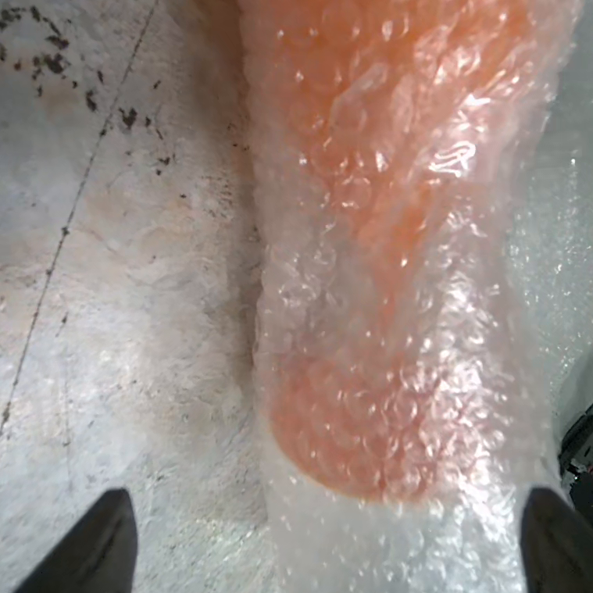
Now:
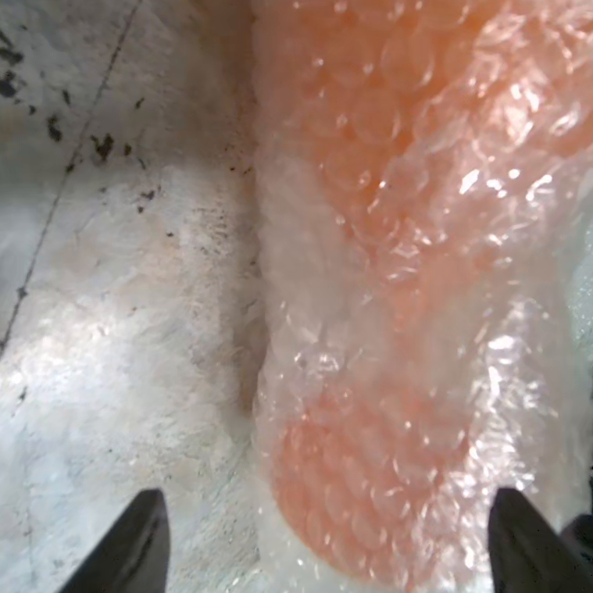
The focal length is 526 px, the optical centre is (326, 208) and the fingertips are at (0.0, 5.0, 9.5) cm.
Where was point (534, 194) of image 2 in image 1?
[452, 126]
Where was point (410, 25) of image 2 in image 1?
out of view
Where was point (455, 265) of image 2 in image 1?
[400, 192]
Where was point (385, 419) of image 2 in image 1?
[368, 344]
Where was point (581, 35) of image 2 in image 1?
out of view
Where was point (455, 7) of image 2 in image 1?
out of view
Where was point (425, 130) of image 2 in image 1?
[357, 76]
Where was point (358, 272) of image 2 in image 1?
[320, 203]
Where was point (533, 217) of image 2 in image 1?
[455, 147]
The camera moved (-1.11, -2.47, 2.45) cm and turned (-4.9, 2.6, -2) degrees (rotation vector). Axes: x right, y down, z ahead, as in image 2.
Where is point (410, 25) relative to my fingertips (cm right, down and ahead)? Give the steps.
Same point in image 1: out of view, so can't triangulate
Estimated depth ~ 9.7 cm
Right of the camera ~ 1.5 cm
Down from the camera ~ -3.2 cm
Offset = (right, down, depth) - fingertips = (1.5, -3.2, 9.7) - (0.0, 5.0, 9.5) = (1.5, -8.2, 0.2) cm
Would closing now pinch that exact spot? no
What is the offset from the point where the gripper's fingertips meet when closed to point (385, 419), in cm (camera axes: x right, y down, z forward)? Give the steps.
Same point in image 1: (368, 344)
Lens distortion: small
Corrected for the turn = (368, 344) rotated by (4.9, -2.6, 2) degrees = (340, 298)
Disparity in y = 298 - 419 = -121 px
Pixels from centre = 298 - 208 = 90 px
Depth = (focal length * move down - pixels from centre * move ahead) / disparity = (526 * (-2.47) - 90 * 2.45) / (-121) = (-1299.22 - 220.5) / (-121) = -1519.72 / (-121) = 12.6 cm
Right of the camera ~ 1.4 cm
Down from the camera ~ 4.7 cm
Offset = (right, down, depth) - fingertips = (1.4, 4.7, 12.6) - (0.0, 5.0, 9.5) = (1.4, -0.3, 3.1) cm
Would closing now pinch that exact spot? no
